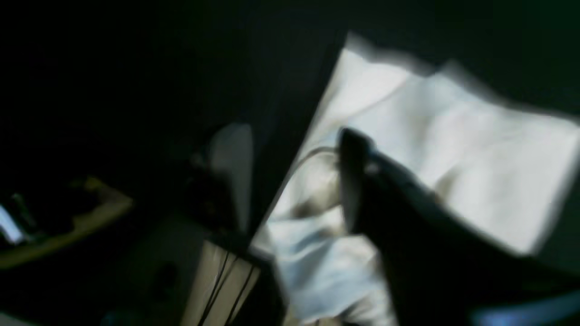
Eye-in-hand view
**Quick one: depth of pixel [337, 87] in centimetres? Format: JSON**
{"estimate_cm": 21.6}

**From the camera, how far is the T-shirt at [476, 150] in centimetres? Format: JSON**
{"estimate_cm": 21.1}

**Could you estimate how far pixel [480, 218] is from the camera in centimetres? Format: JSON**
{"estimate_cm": 21.2}

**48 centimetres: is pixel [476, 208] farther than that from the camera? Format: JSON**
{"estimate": false}

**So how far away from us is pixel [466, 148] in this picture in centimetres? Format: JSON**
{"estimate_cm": 21.0}

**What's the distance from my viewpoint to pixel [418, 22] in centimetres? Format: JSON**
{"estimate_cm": 21.1}

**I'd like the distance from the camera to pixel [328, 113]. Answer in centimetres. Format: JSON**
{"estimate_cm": 21.6}

